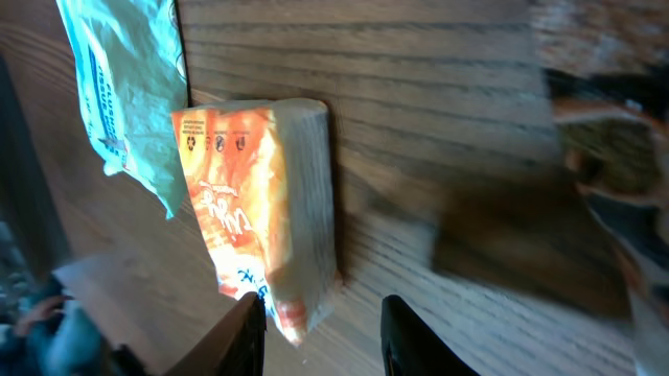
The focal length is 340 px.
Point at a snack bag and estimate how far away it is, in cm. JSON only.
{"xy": [252, 142], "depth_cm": 8.9}
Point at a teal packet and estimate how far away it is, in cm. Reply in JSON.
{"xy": [121, 31], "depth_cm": 12.2}
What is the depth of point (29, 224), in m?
0.375
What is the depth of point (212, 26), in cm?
12.4
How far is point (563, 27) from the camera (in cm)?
6.5
